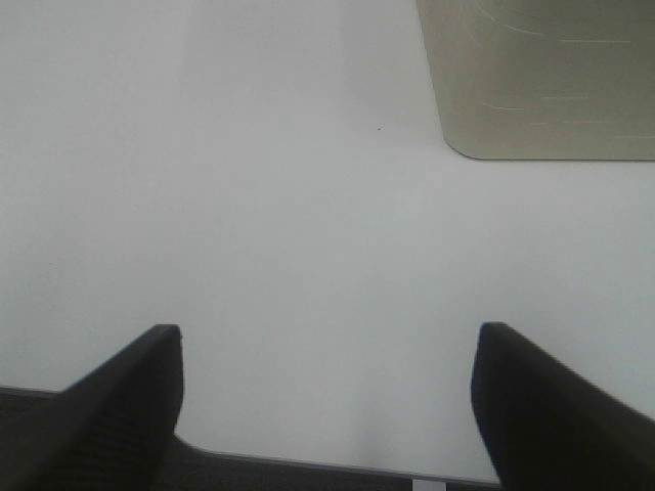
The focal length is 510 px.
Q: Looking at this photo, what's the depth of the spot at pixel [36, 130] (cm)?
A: 43.2 centimetres or so.
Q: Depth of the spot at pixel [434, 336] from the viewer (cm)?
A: 34.1 centimetres.
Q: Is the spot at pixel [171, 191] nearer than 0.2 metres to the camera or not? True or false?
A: False.
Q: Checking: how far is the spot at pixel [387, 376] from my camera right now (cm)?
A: Depth: 32.6 centimetres.
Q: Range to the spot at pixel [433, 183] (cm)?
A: Approximately 41.1 centimetres.
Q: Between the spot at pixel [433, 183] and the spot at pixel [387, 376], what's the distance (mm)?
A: roughly 163 millimetres
